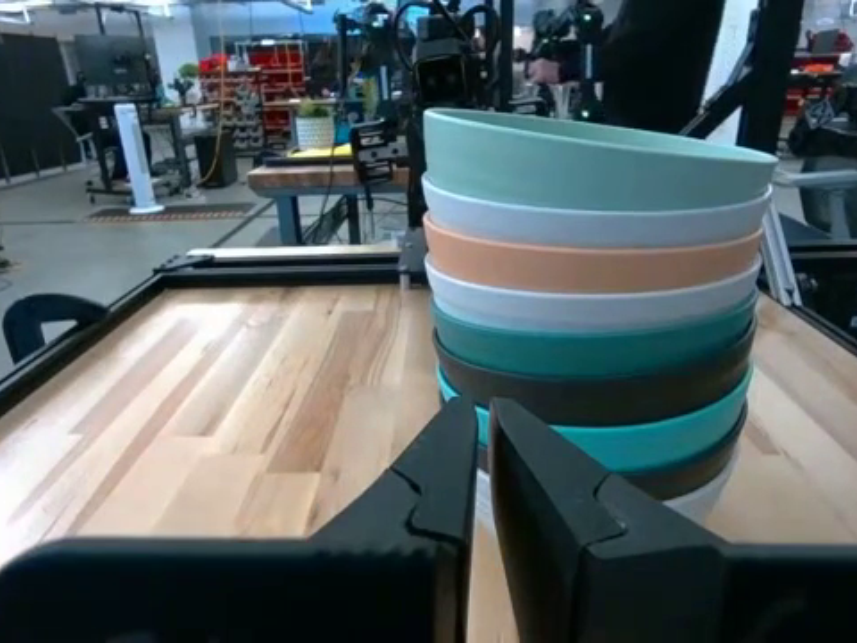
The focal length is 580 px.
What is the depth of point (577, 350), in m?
0.223
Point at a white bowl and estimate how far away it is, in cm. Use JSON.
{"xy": [488, 220], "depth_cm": 21.6}
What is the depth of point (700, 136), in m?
0.672
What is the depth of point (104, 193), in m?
5.540
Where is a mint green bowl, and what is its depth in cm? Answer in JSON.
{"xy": [534, 161], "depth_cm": 20.0}
